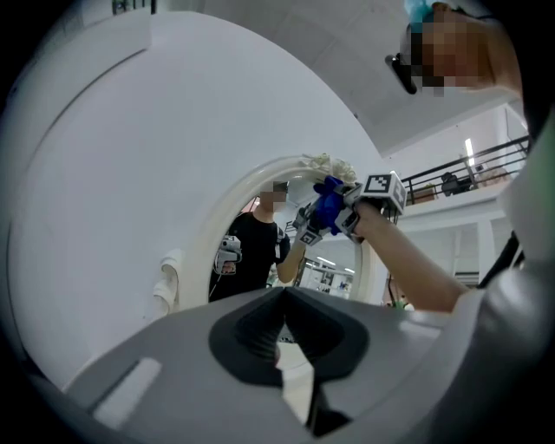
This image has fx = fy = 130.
camera-to-point (174, 284) distance ... 17.9 centimetres
camera-to-point (285, 164) distance ... 30.0 centimetres
camera-to-cloth at (327, 206) distance ... 34.7 centimetres
camera-to-point (201, 299) distance ... 19.4 centimetres
camera-to-point (375, 115) distance ... 266.5 centimetres
camera-to-point (314, 292) distance ... 9.5 centimetres
estimated depth of point (292, 146) ... 34.0 centimetres
